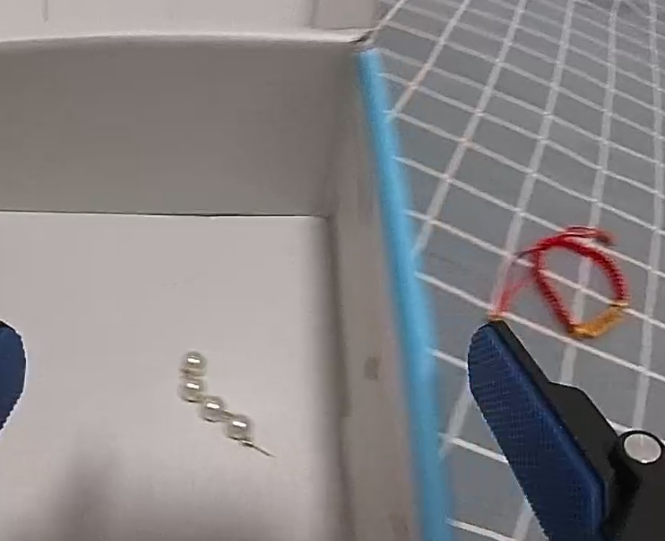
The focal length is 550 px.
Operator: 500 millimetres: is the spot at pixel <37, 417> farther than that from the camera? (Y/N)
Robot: N
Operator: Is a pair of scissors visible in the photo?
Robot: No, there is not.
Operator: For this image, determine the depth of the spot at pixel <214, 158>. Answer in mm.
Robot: 258
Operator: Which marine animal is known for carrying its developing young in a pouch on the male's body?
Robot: The seahorse
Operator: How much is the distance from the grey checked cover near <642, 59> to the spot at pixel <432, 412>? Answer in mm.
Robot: 484
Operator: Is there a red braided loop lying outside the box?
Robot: Yes, there is.
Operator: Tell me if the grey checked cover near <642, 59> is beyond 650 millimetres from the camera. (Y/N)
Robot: N
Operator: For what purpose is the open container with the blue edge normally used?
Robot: Holding or storing items
